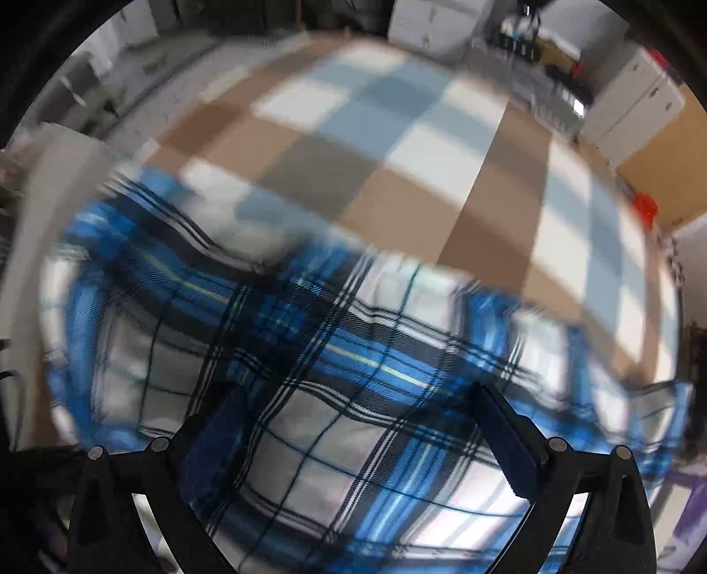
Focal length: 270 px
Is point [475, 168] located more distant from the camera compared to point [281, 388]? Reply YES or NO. YES.
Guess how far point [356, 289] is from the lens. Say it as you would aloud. Twelve centimetres.
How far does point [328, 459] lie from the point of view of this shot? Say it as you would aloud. Ten centimetres.
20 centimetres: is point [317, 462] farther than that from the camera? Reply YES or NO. NO.
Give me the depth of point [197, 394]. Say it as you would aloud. Ten centimetres.
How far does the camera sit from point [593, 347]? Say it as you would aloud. Fifteen centimetres.
